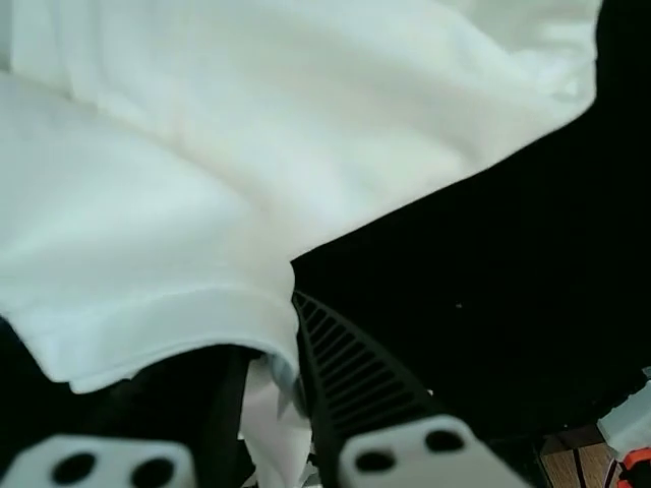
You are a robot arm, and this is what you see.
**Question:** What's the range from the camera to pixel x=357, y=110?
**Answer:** 165 mm

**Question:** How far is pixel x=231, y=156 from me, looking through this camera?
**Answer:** 162 mm

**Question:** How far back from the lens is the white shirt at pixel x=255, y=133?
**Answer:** 162 mm

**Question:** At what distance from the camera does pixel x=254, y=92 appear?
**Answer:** 159 mm

